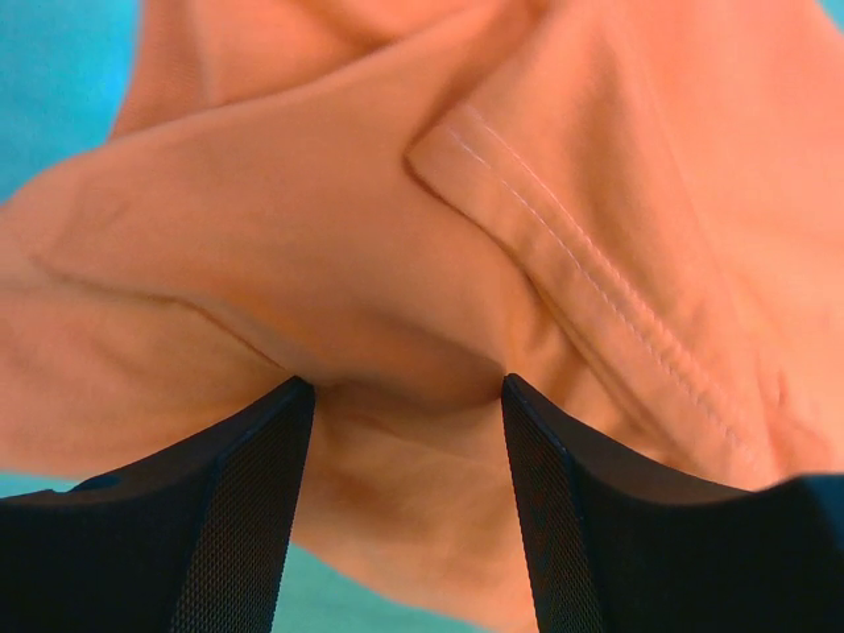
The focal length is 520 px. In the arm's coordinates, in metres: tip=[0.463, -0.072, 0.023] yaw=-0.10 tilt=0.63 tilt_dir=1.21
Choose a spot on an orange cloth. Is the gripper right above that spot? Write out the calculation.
Orange cloth: at (400, 205)
Spot straight below the gripper: (405, 380)
Gap right in the picture ≈ -0.001 m
Gap up in the picture ≈ 0.049 m
Picture right, in the arm's axes = (cos(yaw), sin(yaw)) = (cos(-0.10), sin(-0.10)) = (0.995, -0.100)
Picture up, in the arm's axes = (-sin(yaw), cos(yaw)) = (0.100, 0.995)
Move = gap right * picture right + gap up * picture up = -0.001 * (0.995, -0.100) + 0.049 * (0.100, 0.995) = (0.004, 0.049) m
Goal = tip + move = (0.463, -0.072) + (0.004, 0.049) = (0.467, -0.023) m
Length of the move = sqrt(0.004^2 + 0.049^2) = 0.049 m
Lined up (within 0.02 m)? 0.049 >= 0.02, so no
